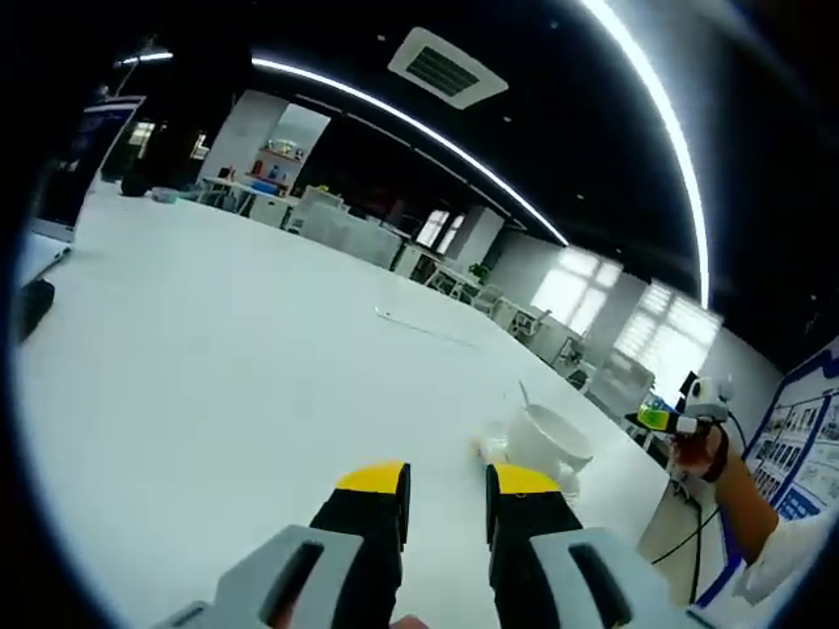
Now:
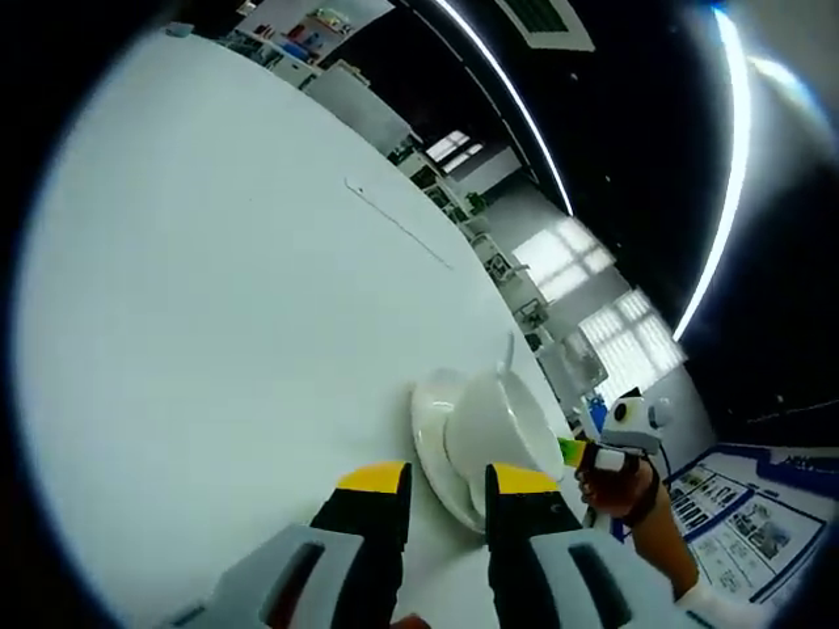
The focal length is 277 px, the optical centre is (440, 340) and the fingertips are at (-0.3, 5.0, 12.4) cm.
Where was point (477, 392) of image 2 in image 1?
[516, 427]
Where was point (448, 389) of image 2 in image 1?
[498, 433]
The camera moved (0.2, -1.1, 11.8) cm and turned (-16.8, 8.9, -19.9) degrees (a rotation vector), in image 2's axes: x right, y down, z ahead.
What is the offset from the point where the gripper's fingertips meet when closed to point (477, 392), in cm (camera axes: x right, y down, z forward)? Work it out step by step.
Match in image 1: (516, 427)
Lens distortion: too large to triangulate
Depth ≈ 17.0 cm
Right of the camera = (x - centre x) * depth / focal length = (477 - 440) * 17.0 / 277 = 2.3 cm
Down from the camera = (y - centre y) * depth / focal length = (392 - 340) * 17.0 / 277 = 3.2 cm
Offset = (right, down, depth) - fingertips = (2.3, 3.2, 17.0) - (-0.3, 5.0, 12.4) = (2.6, -1.8, 4.6) cm
Would the fingertips close on that exact spot? no
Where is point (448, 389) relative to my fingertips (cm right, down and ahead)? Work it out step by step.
Match in image 1: (498, 433)
Lens distortion: too large to triangulate
Depth ≈ 24.5 cm
Right of the camera = (x - centre x) * depth / focal length = (448 - 440) * 24.5 / 277 = 0.7 cm
Down from the camera = (y - centre y) * depth / focal length = (389 - 340) * 24.5 / 277 = 4.3 cm
Offset = (right, down, depth) - fingertips = (0.7, 4.3, 24.5) - (-0.3, 5.0, 12.4) = (1.0, -0.7, 12.1) cm
Would the fingertips close on that exact spot? no
